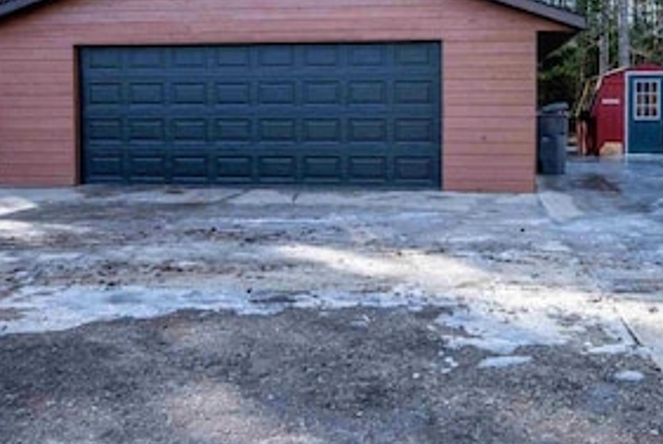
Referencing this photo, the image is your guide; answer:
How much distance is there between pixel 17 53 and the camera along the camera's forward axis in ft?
34.2

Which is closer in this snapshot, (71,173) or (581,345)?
(581,345)

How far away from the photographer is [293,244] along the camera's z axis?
6.16 m

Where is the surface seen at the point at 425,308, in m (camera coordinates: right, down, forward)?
(0.52, 0.46, 4.21)

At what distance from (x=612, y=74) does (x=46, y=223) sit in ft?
37.7

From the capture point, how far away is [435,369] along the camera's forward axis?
327 centimetres

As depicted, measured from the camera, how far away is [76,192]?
979cm

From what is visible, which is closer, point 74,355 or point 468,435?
point 468,435

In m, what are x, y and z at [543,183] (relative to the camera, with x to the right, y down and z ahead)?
(2.96, -0.55, 10.38)

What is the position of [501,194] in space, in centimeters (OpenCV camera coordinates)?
(209, -34, 922)

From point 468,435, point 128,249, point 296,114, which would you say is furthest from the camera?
point 296,114

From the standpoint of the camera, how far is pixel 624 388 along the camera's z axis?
300 centimetres

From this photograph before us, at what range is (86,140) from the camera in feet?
34.9

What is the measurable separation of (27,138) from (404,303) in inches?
310

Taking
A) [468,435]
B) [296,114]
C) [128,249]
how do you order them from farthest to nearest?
[296,114], [128,249], [468,435]

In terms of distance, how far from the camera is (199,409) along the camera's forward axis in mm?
2954

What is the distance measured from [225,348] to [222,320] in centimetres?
47

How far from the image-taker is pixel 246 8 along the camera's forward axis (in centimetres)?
979

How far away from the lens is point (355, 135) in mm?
9863

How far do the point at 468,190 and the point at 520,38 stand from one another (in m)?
1.99

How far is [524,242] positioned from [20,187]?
281 inches

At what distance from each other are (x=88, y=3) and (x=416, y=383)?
8.68 meters

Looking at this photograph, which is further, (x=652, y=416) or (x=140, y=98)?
(x=140, y=98)
